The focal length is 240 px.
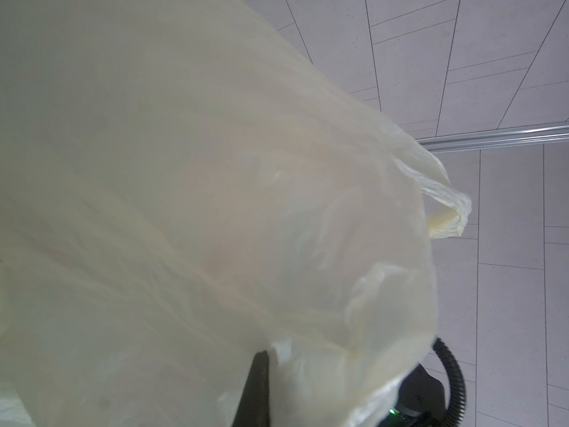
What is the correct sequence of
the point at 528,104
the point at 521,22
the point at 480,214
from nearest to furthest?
the point at 521,22, the point at 528,104, the point at 480,214

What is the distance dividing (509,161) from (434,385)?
75.0cm

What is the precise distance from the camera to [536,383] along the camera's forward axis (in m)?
0.597

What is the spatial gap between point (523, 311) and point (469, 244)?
0.183 m

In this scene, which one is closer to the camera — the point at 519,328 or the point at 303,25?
the point at 303,25

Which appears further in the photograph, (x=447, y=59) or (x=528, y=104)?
(x=528, y=104)

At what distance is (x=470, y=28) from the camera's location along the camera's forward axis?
470 millimetres

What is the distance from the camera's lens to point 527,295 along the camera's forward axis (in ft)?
2.106

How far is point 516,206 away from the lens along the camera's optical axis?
0.693 meters

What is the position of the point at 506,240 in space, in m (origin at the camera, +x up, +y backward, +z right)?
(-0.068, -0.685, 0.596)

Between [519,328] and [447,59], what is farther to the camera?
[519,328]

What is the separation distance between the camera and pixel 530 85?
1.866 feet

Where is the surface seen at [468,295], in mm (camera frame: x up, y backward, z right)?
(-216, -691, 508)

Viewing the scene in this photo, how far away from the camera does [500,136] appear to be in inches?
28.21

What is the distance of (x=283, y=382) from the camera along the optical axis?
0.238 feet

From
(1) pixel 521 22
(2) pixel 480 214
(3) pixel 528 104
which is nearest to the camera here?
(1) pixel 521 22

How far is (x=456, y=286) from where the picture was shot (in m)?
0.707

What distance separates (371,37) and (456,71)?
211mm

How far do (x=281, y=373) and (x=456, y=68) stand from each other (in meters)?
0.680

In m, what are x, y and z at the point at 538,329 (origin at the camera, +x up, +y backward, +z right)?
(-0.265, -0.618, 0.621)

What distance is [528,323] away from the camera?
0.628m

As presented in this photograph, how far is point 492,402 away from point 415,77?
770 millimetres

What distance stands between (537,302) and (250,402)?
34.10 inches
